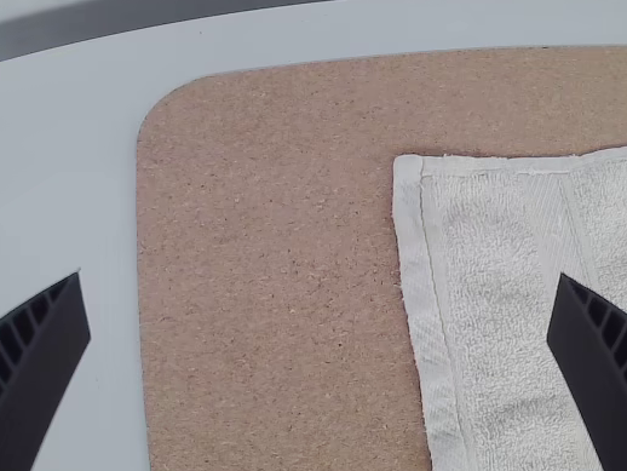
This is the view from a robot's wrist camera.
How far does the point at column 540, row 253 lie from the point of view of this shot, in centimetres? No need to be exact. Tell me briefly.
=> Depth: 28 cm.
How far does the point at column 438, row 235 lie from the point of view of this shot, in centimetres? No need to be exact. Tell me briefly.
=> Depth: 29 cm.
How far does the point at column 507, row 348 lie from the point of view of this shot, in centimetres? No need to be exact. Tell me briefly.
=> Depth: 26 cm.
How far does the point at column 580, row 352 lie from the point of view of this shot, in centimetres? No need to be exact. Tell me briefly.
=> Depth: 12 cm.
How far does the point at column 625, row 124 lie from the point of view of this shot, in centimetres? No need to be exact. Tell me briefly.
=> Depth: 31 cm.
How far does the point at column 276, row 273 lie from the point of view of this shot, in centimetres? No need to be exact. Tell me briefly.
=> Depth: 28 cm.
